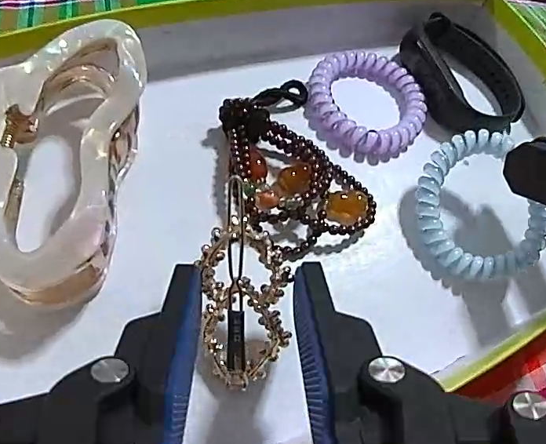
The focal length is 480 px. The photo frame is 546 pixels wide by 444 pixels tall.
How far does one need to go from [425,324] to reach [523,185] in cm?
5.8

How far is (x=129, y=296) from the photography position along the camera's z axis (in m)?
0.143

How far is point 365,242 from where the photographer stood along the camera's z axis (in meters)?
0.167

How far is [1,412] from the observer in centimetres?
7.2

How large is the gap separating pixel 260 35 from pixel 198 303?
0.120 metres

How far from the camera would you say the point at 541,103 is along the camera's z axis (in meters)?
0.209

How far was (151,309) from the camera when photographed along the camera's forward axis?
143 millimetres

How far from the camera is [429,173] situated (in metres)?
0.178

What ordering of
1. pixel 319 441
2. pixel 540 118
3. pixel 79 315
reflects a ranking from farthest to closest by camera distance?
pixel 540 118 → pixel 79 315 → pixel 319 441

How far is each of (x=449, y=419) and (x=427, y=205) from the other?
0.112 m

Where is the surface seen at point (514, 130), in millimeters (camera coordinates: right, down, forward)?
(117, -41, 210)

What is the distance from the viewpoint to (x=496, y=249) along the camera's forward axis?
17.6 cm

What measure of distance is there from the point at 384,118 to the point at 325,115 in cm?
2.9

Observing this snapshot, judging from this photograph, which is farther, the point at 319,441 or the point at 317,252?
the point at 317,252

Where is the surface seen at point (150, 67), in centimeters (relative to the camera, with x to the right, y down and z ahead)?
(-4.8, -6.0, 17.8)

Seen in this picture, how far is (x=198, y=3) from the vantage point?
16.7cm

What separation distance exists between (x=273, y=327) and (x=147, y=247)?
0.047m

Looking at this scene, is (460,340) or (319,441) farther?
(460,340)

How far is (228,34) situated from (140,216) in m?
0.082

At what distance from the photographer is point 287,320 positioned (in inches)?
5.91

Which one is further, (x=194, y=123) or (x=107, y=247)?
(x=194, y=123)

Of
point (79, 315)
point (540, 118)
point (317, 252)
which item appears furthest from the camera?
point (540, 118)

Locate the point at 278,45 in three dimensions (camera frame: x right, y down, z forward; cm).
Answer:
(0.3, -7.4, 19.5)
